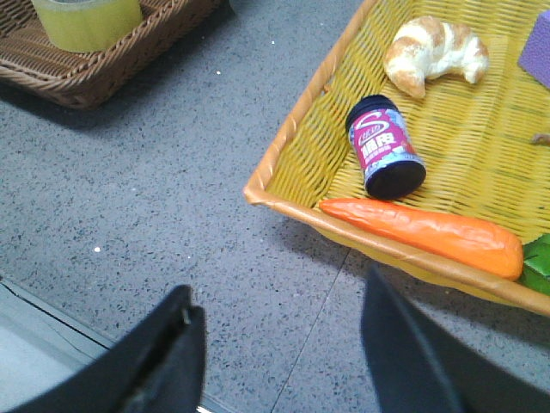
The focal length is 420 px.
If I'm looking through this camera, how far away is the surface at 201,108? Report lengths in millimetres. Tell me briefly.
439 mm, roughly.
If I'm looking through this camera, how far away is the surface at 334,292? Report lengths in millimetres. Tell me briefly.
310 mm, roughly.
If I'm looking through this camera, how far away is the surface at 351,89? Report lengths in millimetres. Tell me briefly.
402 mm, roughly.
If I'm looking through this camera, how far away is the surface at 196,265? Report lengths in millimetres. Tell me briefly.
326 mm, roughly.
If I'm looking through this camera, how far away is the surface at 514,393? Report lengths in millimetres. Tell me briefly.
63 mm, roughly.
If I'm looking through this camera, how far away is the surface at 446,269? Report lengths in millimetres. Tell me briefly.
246 mm, roughly.
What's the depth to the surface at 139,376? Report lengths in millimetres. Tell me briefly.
Estimated at 72 mm.
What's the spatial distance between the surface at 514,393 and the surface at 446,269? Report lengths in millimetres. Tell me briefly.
195 mm
